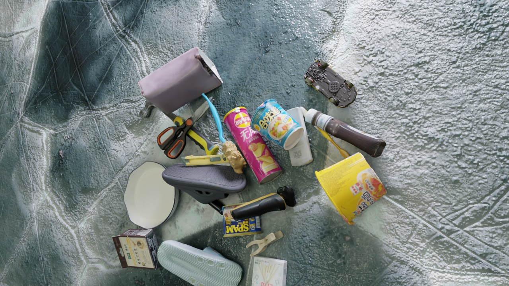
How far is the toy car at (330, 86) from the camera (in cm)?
90.8
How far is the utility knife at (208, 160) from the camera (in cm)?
103.4
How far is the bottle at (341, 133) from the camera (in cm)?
86.1
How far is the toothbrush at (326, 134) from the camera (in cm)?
91.7
